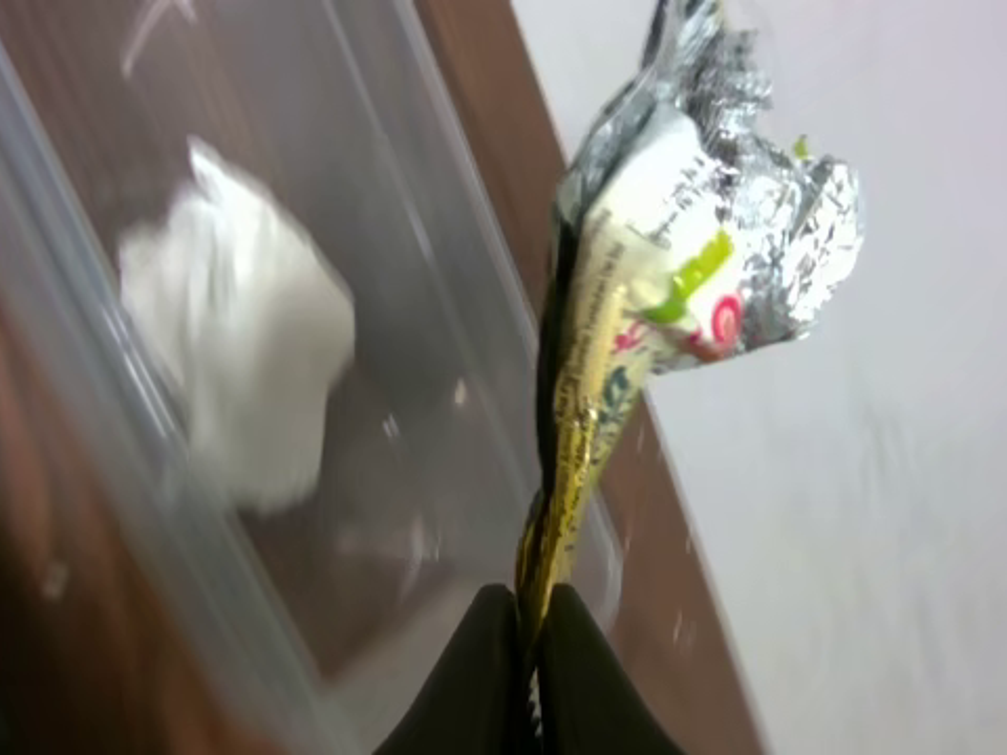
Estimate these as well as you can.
Question: Would you mind estimating how wide the crumpled white napkin is in cm?
Answer: Approximately 7.6 cm

Question: Give me the longest visible dimension of the crumpled white napkin. In cm, please.
Answer: Approximately 12.4 cm

